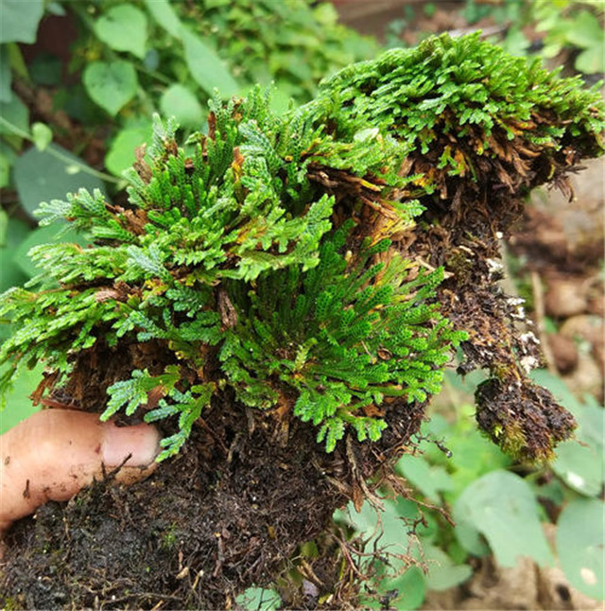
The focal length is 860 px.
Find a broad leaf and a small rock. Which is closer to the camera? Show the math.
Broad leaf: pixel (503, 518), depth ≈ 40.4 cm
Small rock: pixel (565, 297), depth ≈ 59.2 cm
Comparison: 40.4 < 59.2
Answer: broad leaf
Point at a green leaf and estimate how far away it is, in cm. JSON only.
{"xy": [582, 545], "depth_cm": 40.7}
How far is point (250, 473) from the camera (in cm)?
28.9
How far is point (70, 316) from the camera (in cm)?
26.3
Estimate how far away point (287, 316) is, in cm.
27.4
